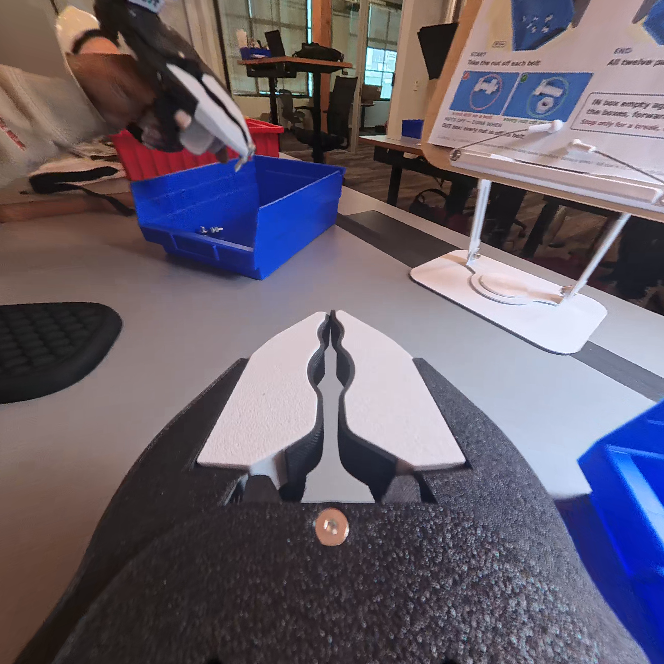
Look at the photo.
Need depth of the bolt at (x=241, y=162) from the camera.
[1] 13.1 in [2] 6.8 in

[1] 13.1 in

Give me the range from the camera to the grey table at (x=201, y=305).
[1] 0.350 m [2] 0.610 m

[1] 0.350 m

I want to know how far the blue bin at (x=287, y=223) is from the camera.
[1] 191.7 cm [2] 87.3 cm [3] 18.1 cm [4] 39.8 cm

[4] 39.8 cm

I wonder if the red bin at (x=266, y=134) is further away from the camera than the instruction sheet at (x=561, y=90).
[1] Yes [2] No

[1] Yes

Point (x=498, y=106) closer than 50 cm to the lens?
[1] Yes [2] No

[1] Yes

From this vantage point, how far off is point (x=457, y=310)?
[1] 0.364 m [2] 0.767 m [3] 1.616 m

[1] 0.364 m

